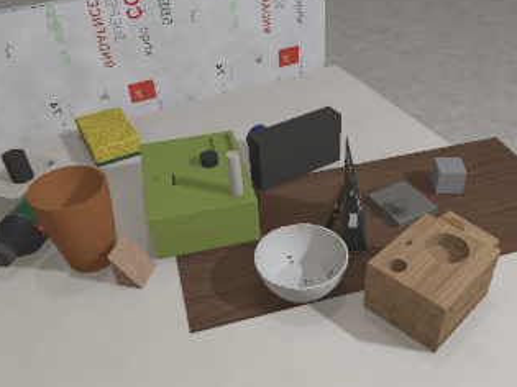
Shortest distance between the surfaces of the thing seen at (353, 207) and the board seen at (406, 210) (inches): 0.7 inches
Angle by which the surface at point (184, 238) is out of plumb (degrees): 0°
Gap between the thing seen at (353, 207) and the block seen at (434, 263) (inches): 2.0 inches
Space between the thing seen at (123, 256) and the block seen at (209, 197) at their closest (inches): 0.3 inches
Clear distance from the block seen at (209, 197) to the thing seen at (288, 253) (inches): 1.6 inches
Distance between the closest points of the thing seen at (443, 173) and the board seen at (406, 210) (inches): 1.0 inches
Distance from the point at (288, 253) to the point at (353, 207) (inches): 3.8 inches
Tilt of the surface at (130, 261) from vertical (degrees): 34°
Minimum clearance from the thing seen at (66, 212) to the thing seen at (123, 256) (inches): 0.6 inches
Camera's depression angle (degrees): 37°
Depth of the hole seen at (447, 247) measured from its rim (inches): 0.7 inches
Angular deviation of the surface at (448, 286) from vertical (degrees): 90°
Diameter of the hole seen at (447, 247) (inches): 1.8 inches
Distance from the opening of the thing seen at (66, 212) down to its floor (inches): 4.1 inches
